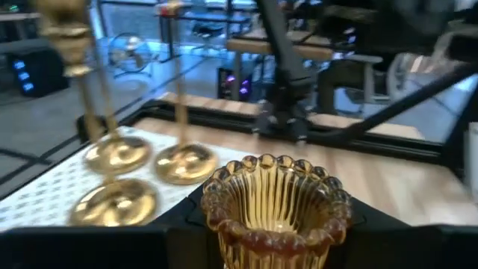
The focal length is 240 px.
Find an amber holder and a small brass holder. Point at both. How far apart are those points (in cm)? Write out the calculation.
Amber holder: pixel (276, 208), depth ≈ 10.1 cm
Small brass holder: pixel (120, 204), depth ≈ 20.7 cm
Difference across the image ≈ 12.2 cm
Depth difference = 20.7 − 10.1 = 10.6 cm
Total distance = √(difference across the image² + depth difference²) = √(12.2² + 10.6²) = 16.2 cm
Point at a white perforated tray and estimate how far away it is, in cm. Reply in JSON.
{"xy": [37, 206], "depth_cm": 21.5}
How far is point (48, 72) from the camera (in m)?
2.851
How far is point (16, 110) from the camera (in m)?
2.527
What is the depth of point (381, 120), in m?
0.528
